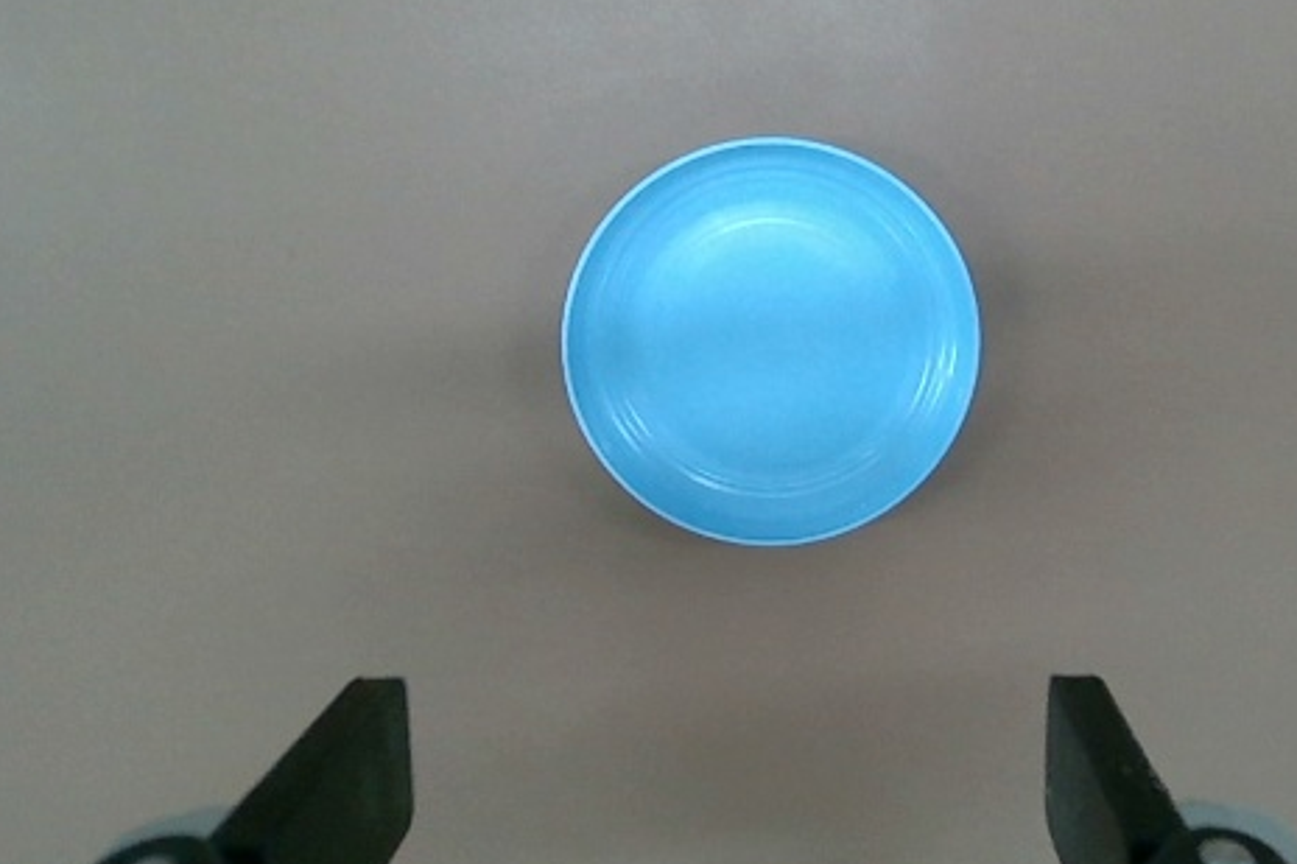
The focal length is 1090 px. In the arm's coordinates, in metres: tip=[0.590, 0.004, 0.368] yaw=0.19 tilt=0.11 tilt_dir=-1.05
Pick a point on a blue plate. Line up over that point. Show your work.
Blue plate: pixel (770, 322)
Where the gripper would land: (751, 279)
Offset right in the image ~ 0.008 m
Offset up in the image ~ -0.022 m
Image right, in the arm's axes = (cos(yaw), sin(yaw)) = (cos(0.19), sin(0.19)) = (0.982, 0.189)
Image up, in the arm's axes = (-sin(yaw), cos(yaw)) = (-0.189, 0.982)
Move = offset right * image right + offset up * image up = 0.008 * (0.982, 0.189) + (-0.022) * (-0.189, 0.982) = (0.012, -0.020) m
New position = tip + move = (0.590, 0.004) + (0.012, -0.020) = (0.602, -0.016) m
Length of the move = sqrt(0.012**2 + (-0.020)**2) = 0.023 m
Lined up already (within 0.02 m)? 0.023 >= 0.02, so no
